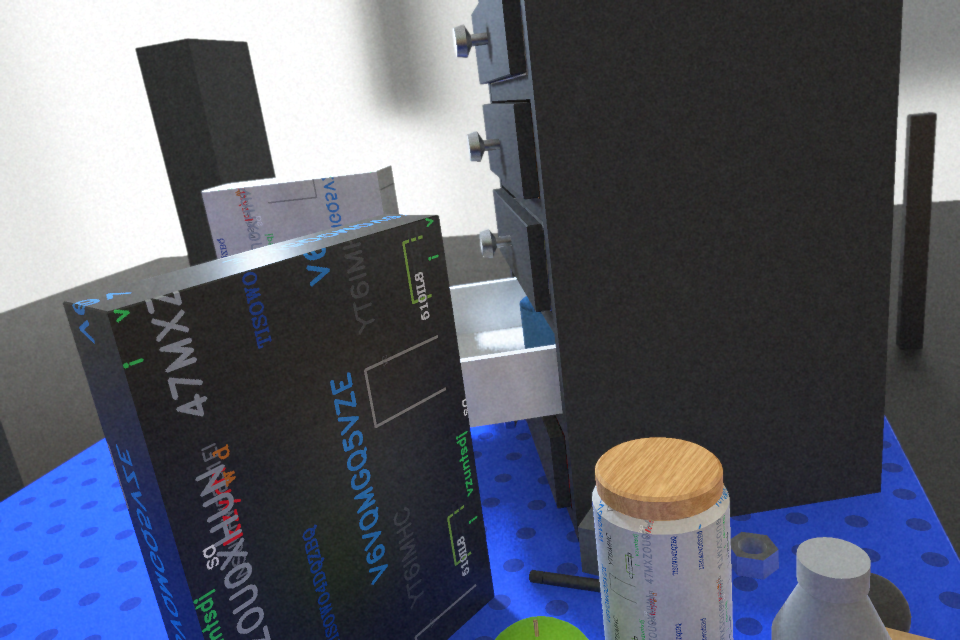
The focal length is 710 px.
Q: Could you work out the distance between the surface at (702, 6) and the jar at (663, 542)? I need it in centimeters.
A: approx. 35.2 cm
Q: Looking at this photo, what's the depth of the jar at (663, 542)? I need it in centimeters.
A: approx. 38.4 cm
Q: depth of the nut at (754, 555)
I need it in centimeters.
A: approx. 52.8 cm
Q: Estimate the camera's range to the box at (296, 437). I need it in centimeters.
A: approx. 39.3 cm
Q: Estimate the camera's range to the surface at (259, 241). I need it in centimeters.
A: approx. 72.2 cm
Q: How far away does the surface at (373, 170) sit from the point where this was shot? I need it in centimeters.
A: approx. 68.8 cm
